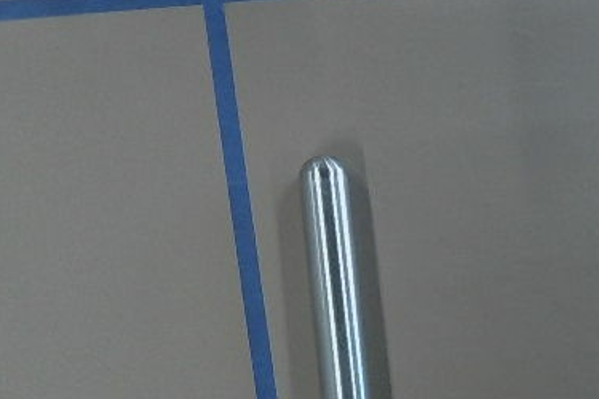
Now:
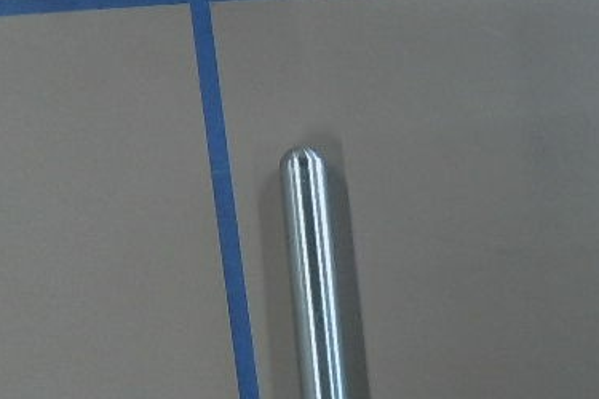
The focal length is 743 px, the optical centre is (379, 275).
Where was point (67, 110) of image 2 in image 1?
[77, 120]
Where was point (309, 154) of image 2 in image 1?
[329, 164]
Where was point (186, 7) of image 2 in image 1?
[199, 8]
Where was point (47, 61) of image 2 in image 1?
[54, 68]
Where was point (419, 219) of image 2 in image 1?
[444, 229]
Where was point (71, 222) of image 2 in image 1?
[82, 237]
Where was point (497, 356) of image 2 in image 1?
[526, 372]
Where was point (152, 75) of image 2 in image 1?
[165, 81]
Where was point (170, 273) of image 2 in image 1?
[185, 289]
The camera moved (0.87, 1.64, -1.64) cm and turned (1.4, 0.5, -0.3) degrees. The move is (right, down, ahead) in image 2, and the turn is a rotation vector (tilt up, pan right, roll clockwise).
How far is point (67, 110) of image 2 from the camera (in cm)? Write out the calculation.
In image 1: (77, 120)
Lens distortion: small
With the camera's turn undone = (77, 120) rotated by (-1.4, -0.5, 0.3) degrees = (72, 137)
Parallax in y = 137 - 110 = 27 px
Pixels from centre = 137 - 275 = -138 px
Depth = (focal length * move down - pixels from centre * move ahead) / parallax = (743 * 1.64 - (-138) * (-1.64)) / 27 = (1218.52 - 226.32) / 27 = 992.2 / 27 = 36.7 cm
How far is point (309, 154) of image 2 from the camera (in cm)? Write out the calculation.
In image 1: (329, 164)
Lens distortion: small
With the camera's turn undone = (329, 164) rotated by (-1.4, -0.5, 0.3) degrees = (323, 182)
Parallax in y = 182 - 154 = 28 px
Pixels from centre = 182 - 275 = -93 px
Depth = (focal length * move down - pixels from centre * move ahead) / parallax = (743 * 1.64 - (-93) * (-1.64)) / 28 = (1218.52 - 152.52) / 28 = 1066 / 28 = 38.1 cm
